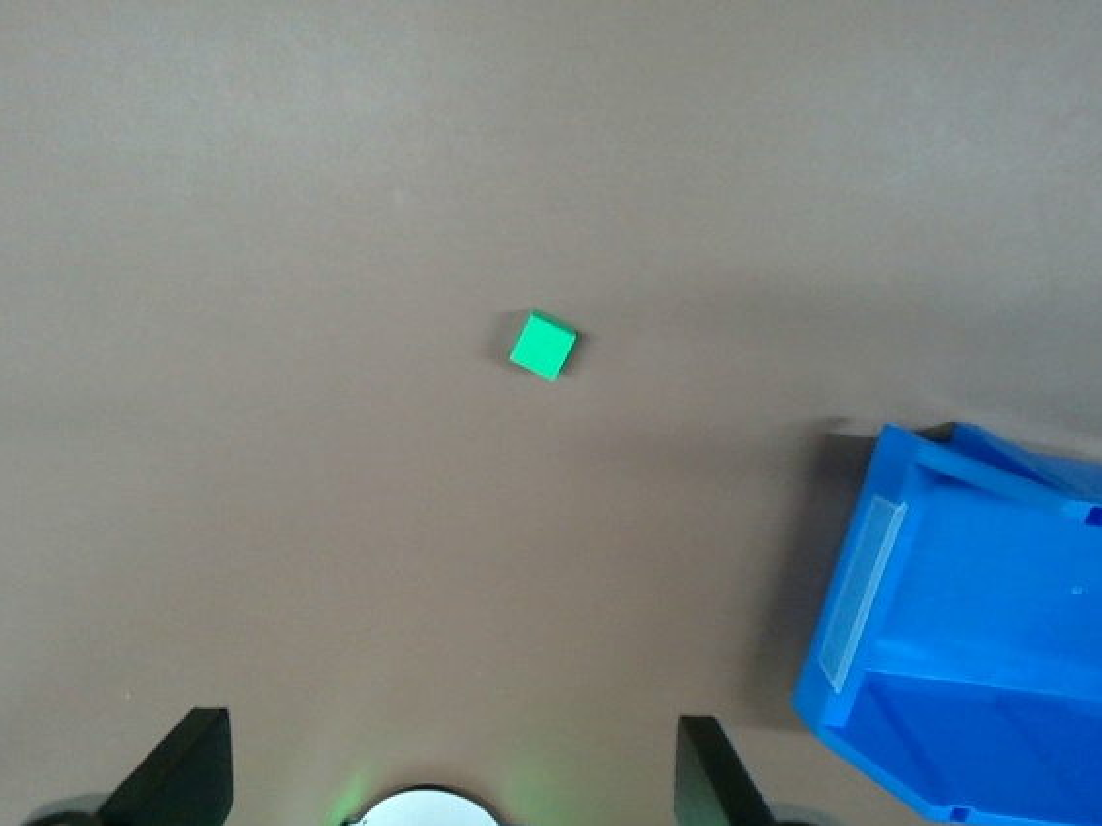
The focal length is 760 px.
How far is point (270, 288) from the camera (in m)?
0.558
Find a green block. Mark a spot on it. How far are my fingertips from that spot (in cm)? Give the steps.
Where the fingertips would meet: pixel (454, 763), depth ≈ 16.4 cm
Green block: pixel (542, 350), depth ≈ 53.8 cm
Ahead = object depth - fingertip depth = 53.8 - 16.4 = 37.4 cm
Right of the fingertips ≈ 3.9 cm
Down from the fingertips ≈ -15.2 cm
Straight-line distance = sqrt(ahead^2 + right^2 + down^2) = sqrt(37.4^2 + 3.9^2 + (-15.2)^2) = 40.6 cm
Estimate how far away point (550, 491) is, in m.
0.601
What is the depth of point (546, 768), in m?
0.696
